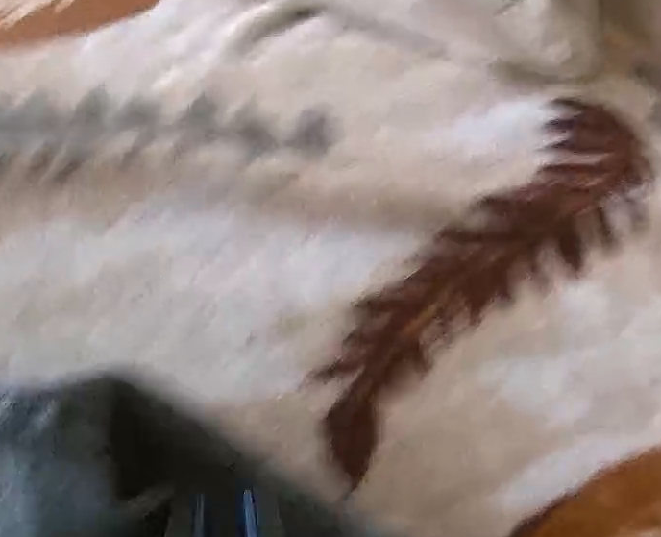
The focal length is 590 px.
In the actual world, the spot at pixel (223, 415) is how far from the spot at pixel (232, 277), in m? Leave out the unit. 0.044
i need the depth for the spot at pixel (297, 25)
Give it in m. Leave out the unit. 0.249
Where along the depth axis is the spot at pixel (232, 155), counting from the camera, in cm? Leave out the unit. 20.0
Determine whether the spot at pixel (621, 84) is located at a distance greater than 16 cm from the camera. Yep.
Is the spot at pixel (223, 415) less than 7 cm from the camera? Nope.
